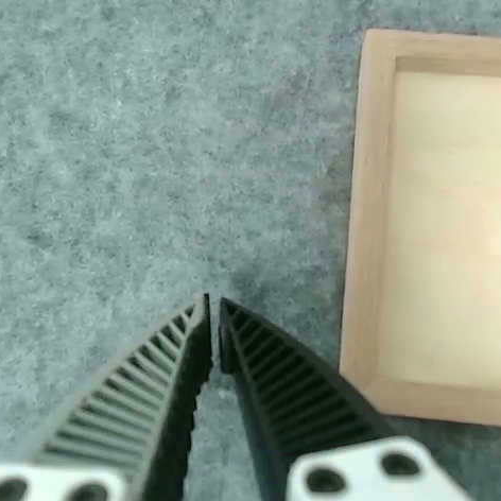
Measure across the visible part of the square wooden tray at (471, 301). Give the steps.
Real size ≈ 12.2 cm
Edges: (468, 420), (494, 39)
Size in the image = √((494 − 468)² + (420 − 39)²) = 382 px
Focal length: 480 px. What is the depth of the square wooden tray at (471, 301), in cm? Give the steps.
Distance from the camera = focal length × real size ÷ size in the image = 480 × 12.2 ÷ 382 = 15.3 cm
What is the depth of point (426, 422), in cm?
14.5
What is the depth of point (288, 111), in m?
0.166
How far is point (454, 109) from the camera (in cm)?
15.8
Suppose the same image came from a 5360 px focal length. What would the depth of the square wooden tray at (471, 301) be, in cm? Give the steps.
Distance from the camera = focal length × real size ÷ size in the image = 5360 × 12.2 ÷ 382 = 171.2 cm
